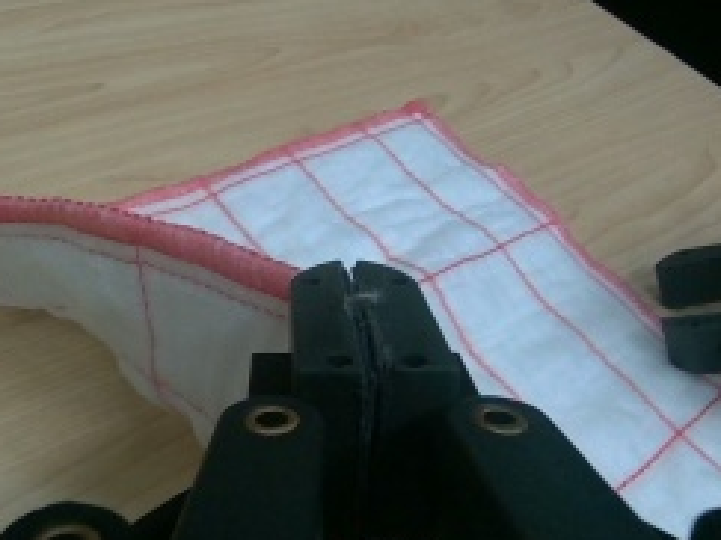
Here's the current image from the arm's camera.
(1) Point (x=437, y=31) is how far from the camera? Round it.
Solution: 40 cm.
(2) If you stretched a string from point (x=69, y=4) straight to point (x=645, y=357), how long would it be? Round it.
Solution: 31 cm.
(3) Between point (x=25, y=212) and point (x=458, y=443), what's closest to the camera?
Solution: Point (x=458, y=443).
